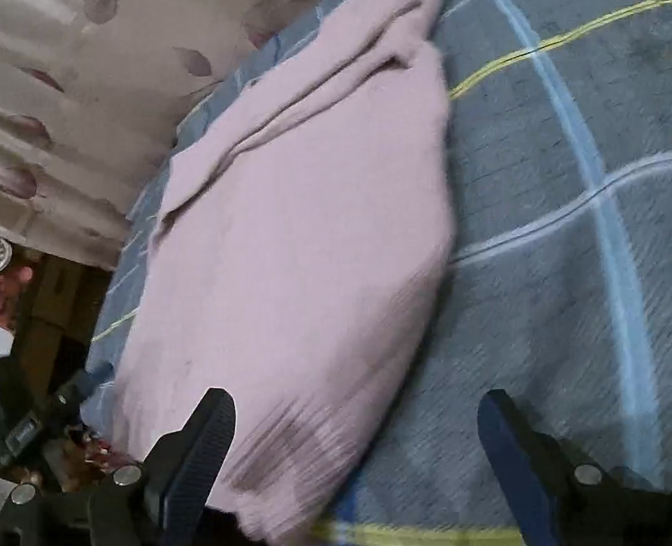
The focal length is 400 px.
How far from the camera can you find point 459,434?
0.124 meters

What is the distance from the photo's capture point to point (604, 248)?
0.112 meters

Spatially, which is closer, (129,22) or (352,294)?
(352,294)

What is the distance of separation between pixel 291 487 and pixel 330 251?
0.120 meters

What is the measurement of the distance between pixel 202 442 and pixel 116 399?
441mm

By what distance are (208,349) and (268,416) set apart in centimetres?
10.8

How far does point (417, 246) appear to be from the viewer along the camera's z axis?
16.4cm

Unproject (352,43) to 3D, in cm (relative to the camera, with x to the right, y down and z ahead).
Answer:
(1.2, -20.1, 30.2)

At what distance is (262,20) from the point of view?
55.4 cm

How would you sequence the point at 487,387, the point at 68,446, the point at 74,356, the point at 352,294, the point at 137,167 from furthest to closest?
1. the point at 74,356
2. the point at 137,167
3. the point at 68,446
4. the point at 352,294
5. the point at 487,387

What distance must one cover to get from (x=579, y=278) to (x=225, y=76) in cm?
74.0

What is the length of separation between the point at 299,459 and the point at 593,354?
0.411 feet

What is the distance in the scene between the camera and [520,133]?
0.522 feet

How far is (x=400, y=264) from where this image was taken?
0.167 m

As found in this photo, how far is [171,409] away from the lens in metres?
0.286

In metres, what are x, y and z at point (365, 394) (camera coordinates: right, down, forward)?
(0.011, 0.048, 0.150)

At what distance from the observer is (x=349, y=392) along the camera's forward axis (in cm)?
15.5

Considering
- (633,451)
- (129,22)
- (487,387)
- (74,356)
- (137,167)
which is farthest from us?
(74,356)

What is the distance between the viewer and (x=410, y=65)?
0.758ft

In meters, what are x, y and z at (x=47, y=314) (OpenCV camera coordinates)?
(-0.998, 0.131, 1.090)

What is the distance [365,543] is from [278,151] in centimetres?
29.9

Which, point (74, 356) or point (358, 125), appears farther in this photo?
point (74, 356)
